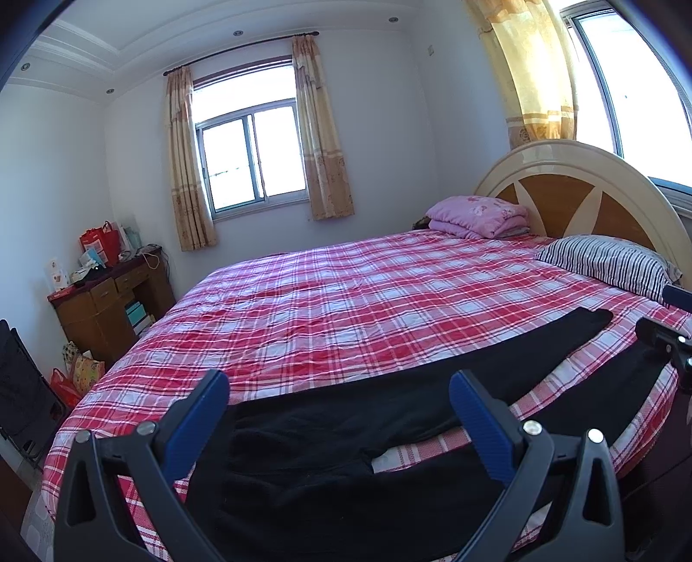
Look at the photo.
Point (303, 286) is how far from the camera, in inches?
37.7 in
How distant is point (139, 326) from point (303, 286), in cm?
172.3 cm
